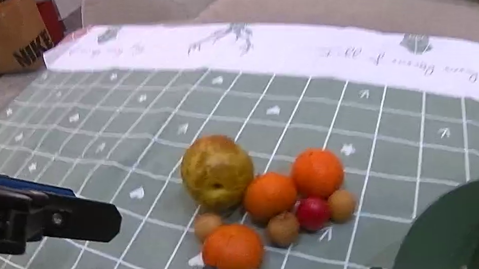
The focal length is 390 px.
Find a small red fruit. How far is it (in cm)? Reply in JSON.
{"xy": [312, 213], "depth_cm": 30.3}
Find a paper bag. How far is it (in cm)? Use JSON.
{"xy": [16, 36], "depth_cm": 139.8}
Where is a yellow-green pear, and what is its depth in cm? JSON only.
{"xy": [217, 170], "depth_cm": 29.7}
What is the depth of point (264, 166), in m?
0.371
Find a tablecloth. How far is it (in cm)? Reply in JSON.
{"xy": [402, 146], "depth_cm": 37.3}
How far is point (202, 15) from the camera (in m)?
0.674
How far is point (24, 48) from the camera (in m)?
1.451
